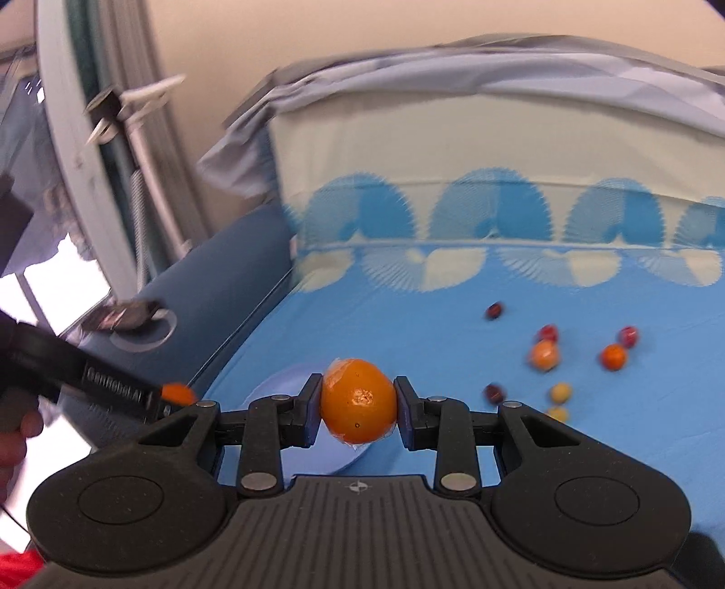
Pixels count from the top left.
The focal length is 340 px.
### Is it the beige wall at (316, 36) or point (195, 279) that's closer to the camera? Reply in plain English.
Point (195, 279).

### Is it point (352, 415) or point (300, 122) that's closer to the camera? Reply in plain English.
Point (352, 415).

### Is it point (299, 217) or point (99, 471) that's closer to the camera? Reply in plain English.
Point (99, 471).

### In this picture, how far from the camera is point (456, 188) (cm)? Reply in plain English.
About 65.9 centimeters from the camera.

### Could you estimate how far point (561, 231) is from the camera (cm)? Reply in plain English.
It's about 61.7 centimeters away.

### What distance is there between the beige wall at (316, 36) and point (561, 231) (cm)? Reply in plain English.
It comes to 78.4 centimeters.

